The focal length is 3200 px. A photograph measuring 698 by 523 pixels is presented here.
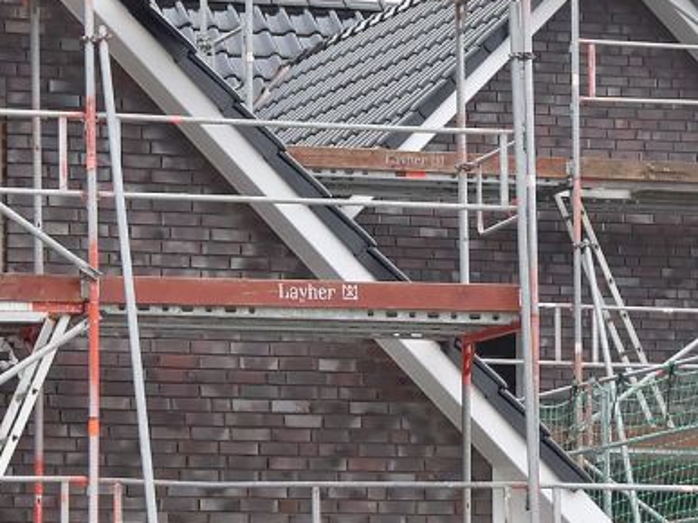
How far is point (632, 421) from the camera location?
20134mm

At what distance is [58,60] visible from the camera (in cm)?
1750

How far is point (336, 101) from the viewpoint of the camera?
76.9 ft

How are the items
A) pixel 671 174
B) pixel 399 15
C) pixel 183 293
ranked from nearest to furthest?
1. pixel 183 293
2. pixel 671 174
3. pixel 399 15

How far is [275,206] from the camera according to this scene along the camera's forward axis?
57.6 ft

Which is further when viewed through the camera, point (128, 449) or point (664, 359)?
point (664, 359)

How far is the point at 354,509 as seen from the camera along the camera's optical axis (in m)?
17.6

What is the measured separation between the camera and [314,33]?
86.7 feet

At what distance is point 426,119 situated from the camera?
854 inches

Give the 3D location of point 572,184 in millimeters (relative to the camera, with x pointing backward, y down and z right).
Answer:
(-20867, -501, 1461)

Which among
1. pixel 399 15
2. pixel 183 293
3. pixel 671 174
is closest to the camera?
pixel 183 293

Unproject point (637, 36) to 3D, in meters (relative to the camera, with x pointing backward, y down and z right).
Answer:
(-22.81, -1.60, 2.06)

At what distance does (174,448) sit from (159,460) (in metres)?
0.10

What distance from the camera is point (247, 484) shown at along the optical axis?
1681 cm

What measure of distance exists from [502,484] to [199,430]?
70.9 inches

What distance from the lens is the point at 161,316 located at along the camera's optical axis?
52.9ft

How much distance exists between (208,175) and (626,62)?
5.97 m

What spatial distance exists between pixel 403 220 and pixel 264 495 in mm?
4606

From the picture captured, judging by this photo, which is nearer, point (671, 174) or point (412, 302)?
point (412, 302)

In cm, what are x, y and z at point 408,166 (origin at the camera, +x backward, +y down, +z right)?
(-2108, -62, 39)

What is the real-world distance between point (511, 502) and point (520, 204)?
7.21 feet

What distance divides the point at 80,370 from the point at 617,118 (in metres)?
6.64
